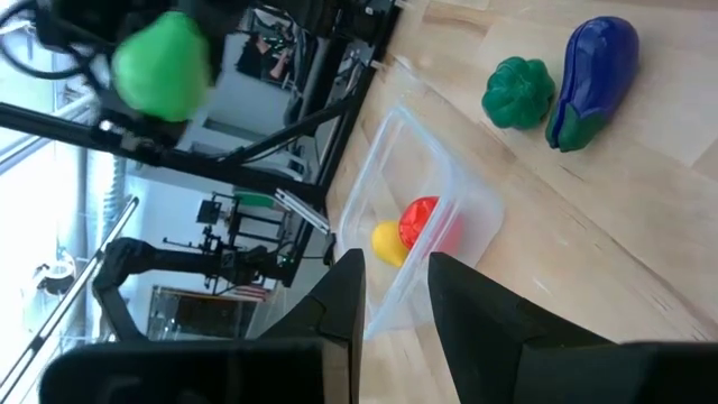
When the purple eggplant is dragged toward the photo's centre, which side of it trails, left or right?
right

Relative to the purple eggplant, which way, left or right in the camera view, is the gripper's sideways misalignment?
left

